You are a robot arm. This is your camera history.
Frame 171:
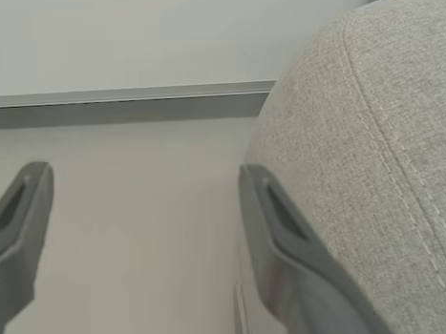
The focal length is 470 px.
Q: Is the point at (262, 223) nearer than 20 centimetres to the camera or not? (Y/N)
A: Y
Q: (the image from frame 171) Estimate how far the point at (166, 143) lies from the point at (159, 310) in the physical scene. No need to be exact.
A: 24 centimetres
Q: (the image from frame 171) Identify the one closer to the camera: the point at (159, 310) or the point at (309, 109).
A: the point at (309, 109)
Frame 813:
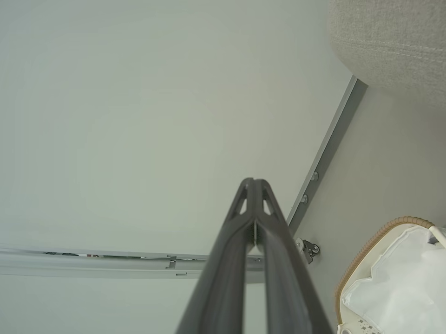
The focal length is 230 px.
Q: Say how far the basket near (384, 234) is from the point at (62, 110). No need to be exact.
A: 74 centimetres
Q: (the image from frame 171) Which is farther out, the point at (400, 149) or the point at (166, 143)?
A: the point at (166, 143)
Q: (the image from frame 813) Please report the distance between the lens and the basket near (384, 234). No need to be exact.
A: 36 centimetres
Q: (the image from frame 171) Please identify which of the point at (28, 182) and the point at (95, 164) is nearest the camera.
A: the point at (28, 182)
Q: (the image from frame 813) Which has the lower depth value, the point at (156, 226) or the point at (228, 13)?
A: the point at (228, 13)
